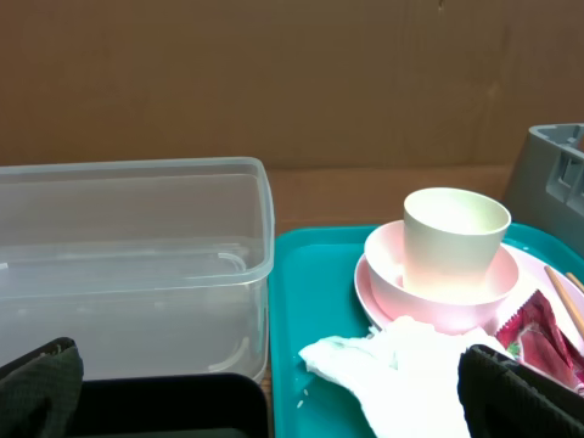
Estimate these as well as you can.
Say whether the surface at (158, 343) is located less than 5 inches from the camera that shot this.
No.
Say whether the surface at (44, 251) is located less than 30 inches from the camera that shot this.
Yes.
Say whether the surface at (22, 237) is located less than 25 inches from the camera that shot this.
Yes.
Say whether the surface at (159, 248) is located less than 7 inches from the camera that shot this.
No.
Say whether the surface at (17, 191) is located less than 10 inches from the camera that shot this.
No.
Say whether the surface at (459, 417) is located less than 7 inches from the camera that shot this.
No.
